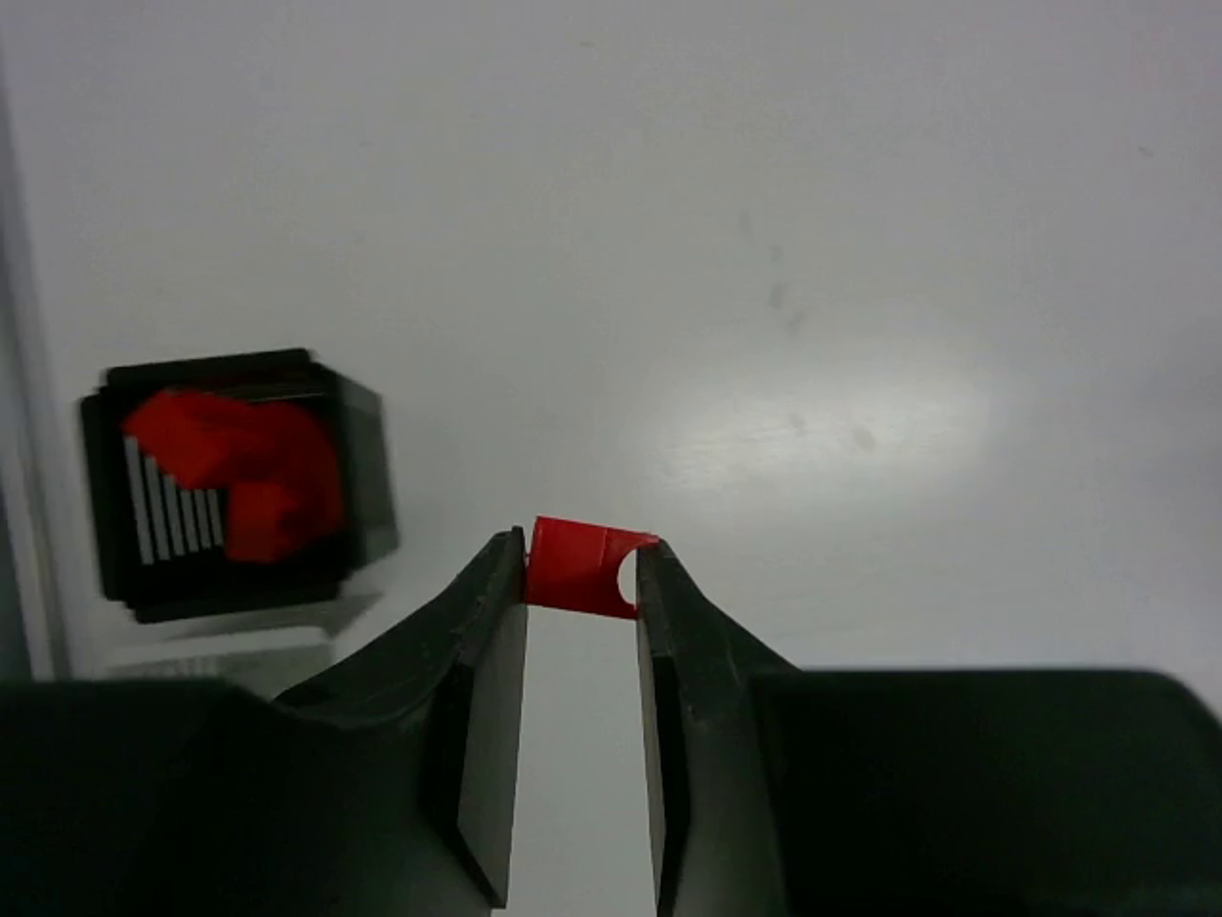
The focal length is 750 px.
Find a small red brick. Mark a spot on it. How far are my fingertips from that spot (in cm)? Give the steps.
Where the fingertips would meet: at (584, 552), depth ~ 14.9 cm
Small red brick: at (573, 574), depth ~ 13.2 cm
Forward = object depth - fingertip depth = 13.2 - 14.9 = -1.7 cm
Right of the fingertips ~ -0.1 cm
Down from the fingertips ~ 0.2 cm
Total distance = sqrt(forward**2 + right**2 + down**2) = sqrt((-1.7)**2 + (-0.1)**2 + 0.2**2) = 1.7 cm
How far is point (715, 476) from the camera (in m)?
0.378
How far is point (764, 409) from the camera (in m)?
0.381
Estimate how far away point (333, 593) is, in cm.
25.3
